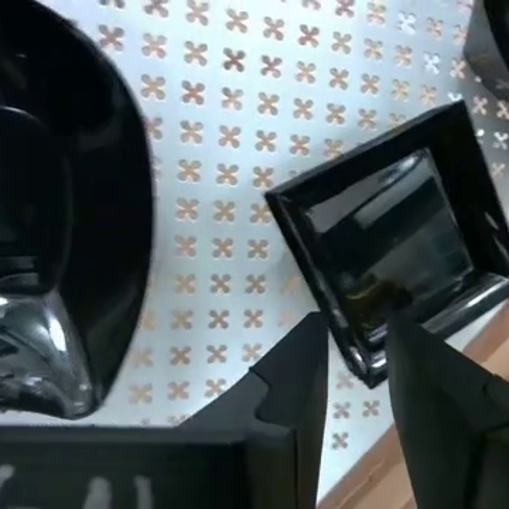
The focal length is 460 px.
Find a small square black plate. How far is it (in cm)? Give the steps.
Position in the image: (392, 219)
Opposite edges: (362, 146), (454, 332)
Size in the image = sqrt((454 - 362)^2 + (332 - 146)^2) = 208 px
Physical size ≈ 6.3 cm
Depth = focal length * physical size / size in the image = 460 * 6.3 / 208 = 13.9 cm
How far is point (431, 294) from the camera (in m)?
0.143
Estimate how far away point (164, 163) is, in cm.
13.4
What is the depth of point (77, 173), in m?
0.114
